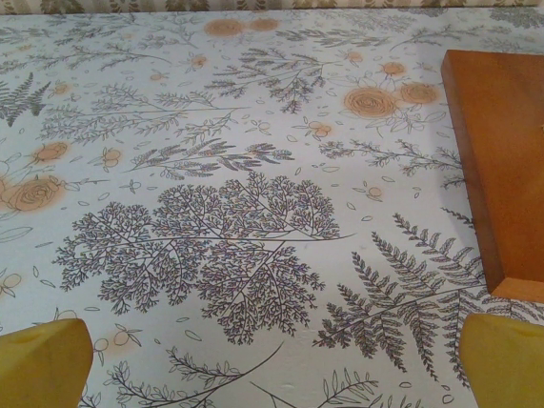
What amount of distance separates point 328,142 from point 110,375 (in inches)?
7.33

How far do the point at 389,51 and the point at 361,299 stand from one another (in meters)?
0.251

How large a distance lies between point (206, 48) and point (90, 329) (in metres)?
0.268

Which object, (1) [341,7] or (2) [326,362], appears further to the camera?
(1) [341,7]

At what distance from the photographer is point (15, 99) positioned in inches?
11.75

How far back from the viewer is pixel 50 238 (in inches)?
8.24

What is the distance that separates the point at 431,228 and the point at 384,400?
0.319ft

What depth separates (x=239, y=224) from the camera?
0.213 m

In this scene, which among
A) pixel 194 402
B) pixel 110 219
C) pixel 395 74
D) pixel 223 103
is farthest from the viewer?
pixel 395 74

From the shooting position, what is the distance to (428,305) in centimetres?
18.0

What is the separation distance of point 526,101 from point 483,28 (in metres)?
0.155

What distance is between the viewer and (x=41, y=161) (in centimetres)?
25.0

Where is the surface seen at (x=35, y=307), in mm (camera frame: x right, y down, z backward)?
(-117, 51, -183)

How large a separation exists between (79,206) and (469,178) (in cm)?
23.8

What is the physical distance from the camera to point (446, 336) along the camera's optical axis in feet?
0.561

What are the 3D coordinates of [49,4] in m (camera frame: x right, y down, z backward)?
(-0.249, -0.223, -0.405)

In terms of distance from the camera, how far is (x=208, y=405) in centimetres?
15.5

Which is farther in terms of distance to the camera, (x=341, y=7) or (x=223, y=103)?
(x=341, y=7)

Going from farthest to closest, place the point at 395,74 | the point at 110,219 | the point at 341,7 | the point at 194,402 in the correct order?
the point at 341,7
the point at 395,74
the point at 110,219
the point at 194,402

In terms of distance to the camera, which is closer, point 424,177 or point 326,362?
point 326,362

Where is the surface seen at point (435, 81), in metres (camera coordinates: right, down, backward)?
(0.136, -0.102, -0.304)

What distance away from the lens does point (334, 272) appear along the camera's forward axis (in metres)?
0.193

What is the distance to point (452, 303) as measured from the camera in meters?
0.181
